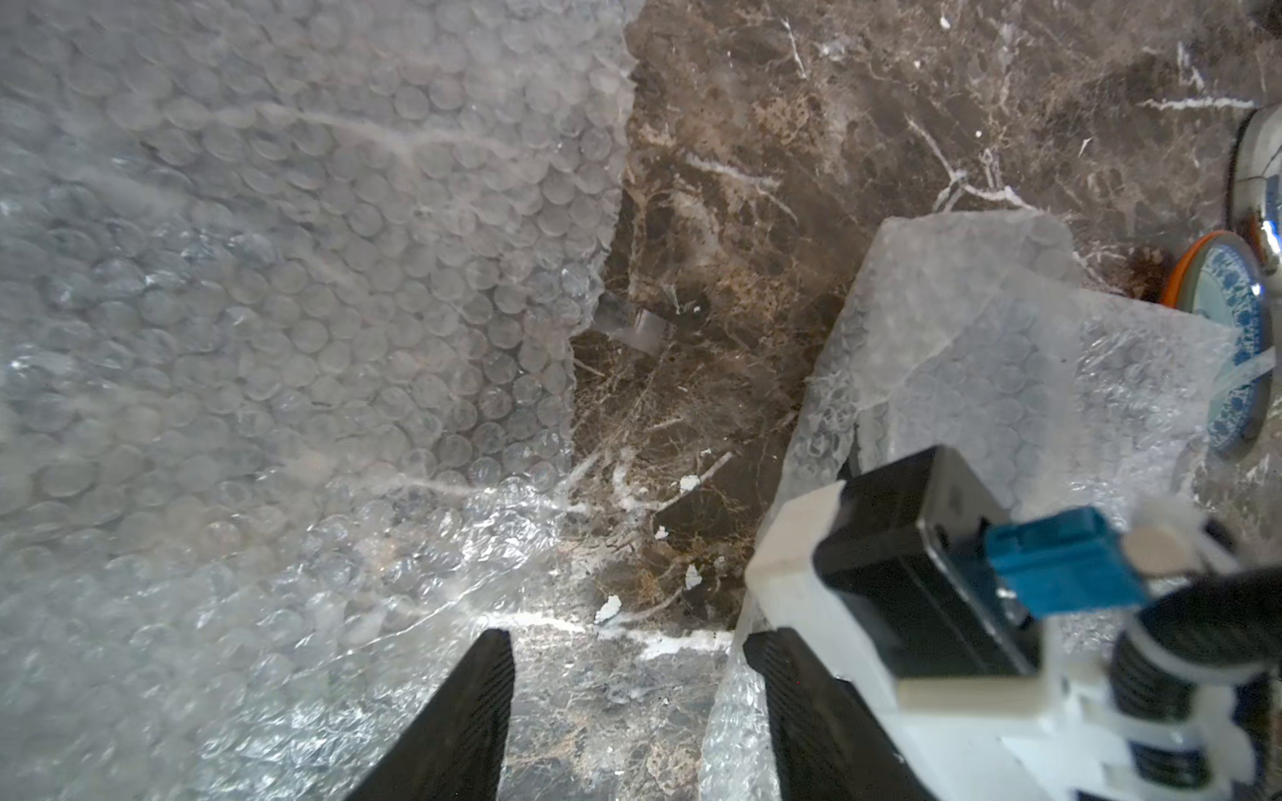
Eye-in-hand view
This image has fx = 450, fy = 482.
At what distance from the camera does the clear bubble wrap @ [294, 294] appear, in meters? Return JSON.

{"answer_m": 0.137}

